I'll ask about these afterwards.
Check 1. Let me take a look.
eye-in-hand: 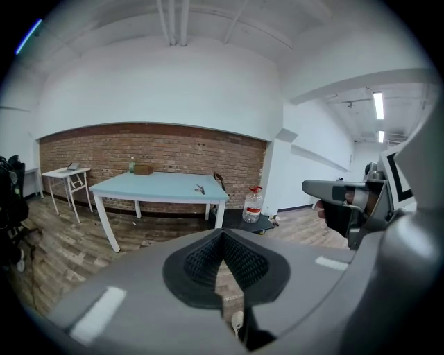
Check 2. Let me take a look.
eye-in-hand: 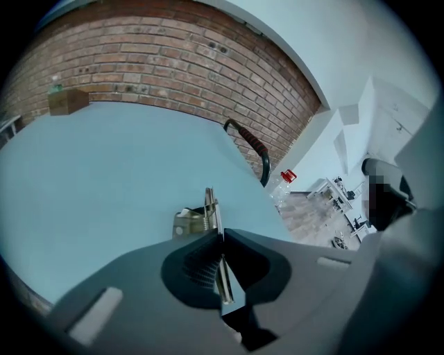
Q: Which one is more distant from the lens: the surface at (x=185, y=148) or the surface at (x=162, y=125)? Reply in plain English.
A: the surface at (x=162, y=125)
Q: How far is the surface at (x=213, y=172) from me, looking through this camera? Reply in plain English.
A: The depth is 0.26 metres.
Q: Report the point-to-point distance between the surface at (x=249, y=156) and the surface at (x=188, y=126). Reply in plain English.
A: Close to 0.71 metres.
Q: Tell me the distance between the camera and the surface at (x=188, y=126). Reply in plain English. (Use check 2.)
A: Its depth is about 0.43 metres.
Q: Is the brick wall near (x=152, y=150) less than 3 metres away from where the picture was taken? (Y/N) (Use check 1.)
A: Y.
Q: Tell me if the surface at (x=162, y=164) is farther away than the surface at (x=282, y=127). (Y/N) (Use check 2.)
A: N.
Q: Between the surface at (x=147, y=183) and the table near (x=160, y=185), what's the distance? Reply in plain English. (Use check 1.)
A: About 0.14 metres apart.
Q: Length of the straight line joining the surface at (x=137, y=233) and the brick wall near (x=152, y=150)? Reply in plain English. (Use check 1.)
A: The distance is about 1.14 metres.
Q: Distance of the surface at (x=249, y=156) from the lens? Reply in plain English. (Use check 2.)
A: Close to 1.00 metres.
